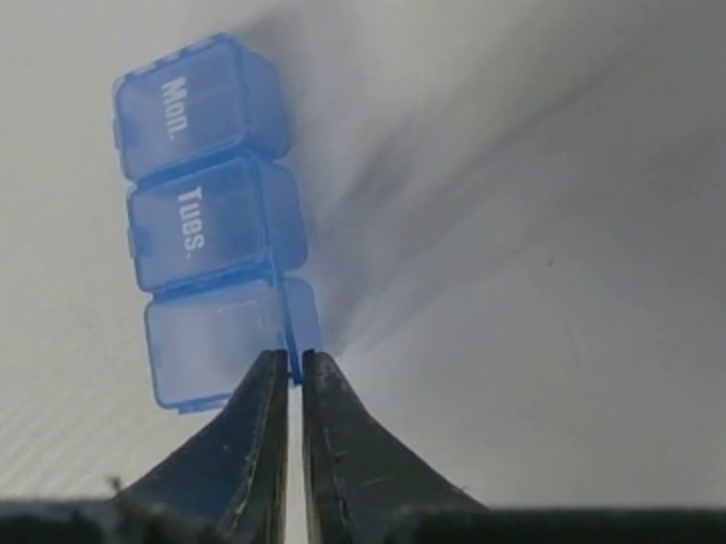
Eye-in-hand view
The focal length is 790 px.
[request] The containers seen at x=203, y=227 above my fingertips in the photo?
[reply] yes
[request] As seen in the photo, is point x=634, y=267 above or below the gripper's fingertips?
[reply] above
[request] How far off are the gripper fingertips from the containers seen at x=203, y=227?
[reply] 1.9 inches
